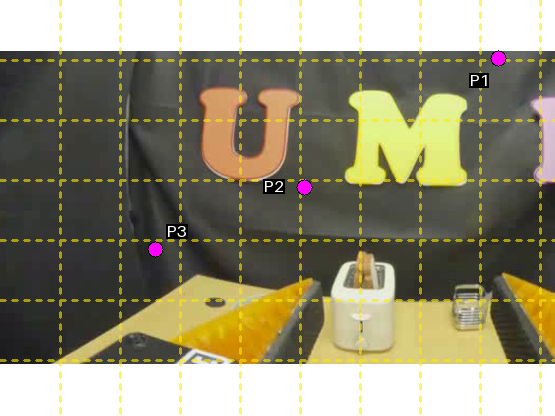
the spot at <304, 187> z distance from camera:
1.004 m
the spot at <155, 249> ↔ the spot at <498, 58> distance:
1.346 m
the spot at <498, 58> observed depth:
0.780 m
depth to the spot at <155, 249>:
1.207 m
